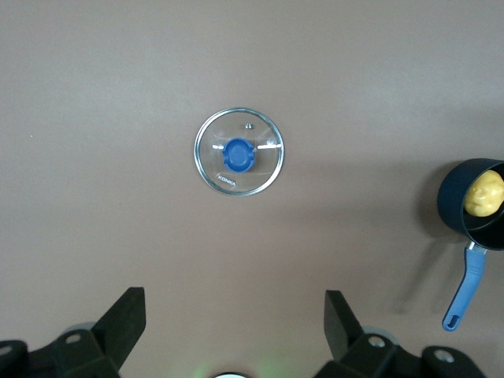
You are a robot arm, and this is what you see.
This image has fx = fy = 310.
Pointing the TCP at the blue knob at (239, 150) means moving it in the image up.
The gripper's remaining advance to be level with the blue knob at (239, 150) is 39.2 cm.
